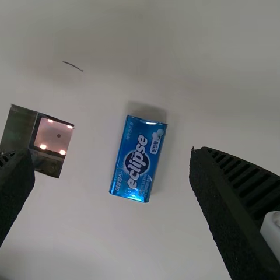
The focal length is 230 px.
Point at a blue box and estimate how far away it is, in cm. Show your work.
Position in the image: (139, 159)
Edge pixels: (127, 198), (147, 120)
Apparent size = sqrt((147 - 127)**2 + (198 - 120)**2) = 81 px
Real size ~ 7.4 cm
Depth = focal length * real size / apparent size = 230 * 7.4 / 81 = 21.0 cm
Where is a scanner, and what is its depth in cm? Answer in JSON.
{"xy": [53, 138], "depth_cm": 23.4}
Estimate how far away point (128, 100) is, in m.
0.228
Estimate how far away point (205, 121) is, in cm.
22.5
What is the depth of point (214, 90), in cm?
22.3
